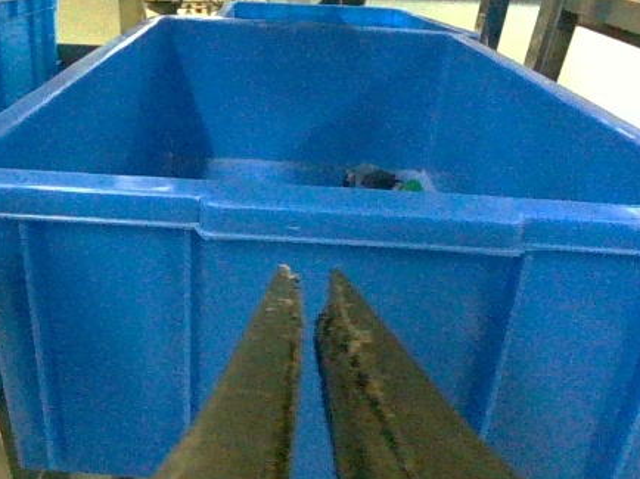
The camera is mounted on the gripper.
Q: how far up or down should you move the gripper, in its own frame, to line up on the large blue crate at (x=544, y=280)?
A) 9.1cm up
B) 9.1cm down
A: B
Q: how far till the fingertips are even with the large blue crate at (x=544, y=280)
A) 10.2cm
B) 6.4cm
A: A
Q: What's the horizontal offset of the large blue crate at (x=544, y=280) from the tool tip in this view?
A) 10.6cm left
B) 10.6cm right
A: B
